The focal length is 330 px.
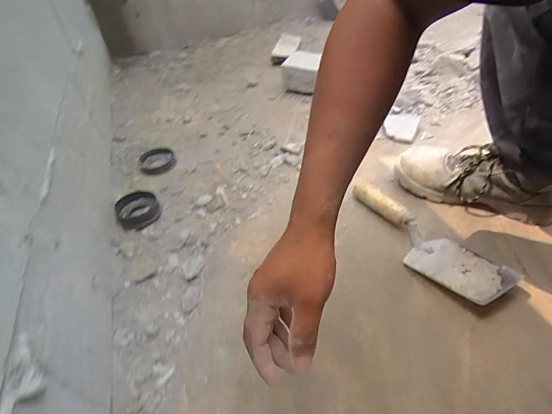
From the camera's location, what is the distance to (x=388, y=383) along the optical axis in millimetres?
413

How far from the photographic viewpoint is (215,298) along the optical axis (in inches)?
20.38

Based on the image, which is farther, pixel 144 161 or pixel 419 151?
pixel 144 161

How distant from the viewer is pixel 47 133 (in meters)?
0.50

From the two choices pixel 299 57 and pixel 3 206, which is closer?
pixel 3 206

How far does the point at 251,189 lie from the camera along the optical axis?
70.0 cm

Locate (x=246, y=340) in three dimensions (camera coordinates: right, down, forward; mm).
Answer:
(-25, 112, 281)

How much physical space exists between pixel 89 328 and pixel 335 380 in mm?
314

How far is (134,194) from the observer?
0.68 metres

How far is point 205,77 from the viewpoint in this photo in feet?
3.99

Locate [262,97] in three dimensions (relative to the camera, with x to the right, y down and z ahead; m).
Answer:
(-0.041, -0.337, 1.029)

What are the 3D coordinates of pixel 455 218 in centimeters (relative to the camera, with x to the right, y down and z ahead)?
(32.2, 2.0, 59.9)

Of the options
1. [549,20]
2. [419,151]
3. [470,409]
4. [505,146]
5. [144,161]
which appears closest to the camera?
[549,20]

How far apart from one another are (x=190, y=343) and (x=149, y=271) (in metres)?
0.16

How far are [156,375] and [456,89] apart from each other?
3.155ft

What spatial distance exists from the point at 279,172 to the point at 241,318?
1.134 ft

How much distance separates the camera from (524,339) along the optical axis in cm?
44.3

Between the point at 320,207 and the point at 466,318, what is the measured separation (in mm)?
341

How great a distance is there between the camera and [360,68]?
265 millimetres

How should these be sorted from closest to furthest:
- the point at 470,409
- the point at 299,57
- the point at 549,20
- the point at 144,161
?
the point at 549,20
the point at 470,409
the point at 144,161
the point at 299,57

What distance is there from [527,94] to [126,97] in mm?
1130

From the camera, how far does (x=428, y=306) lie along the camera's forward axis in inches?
19.25

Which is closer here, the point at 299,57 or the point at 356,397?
the point at 356,397
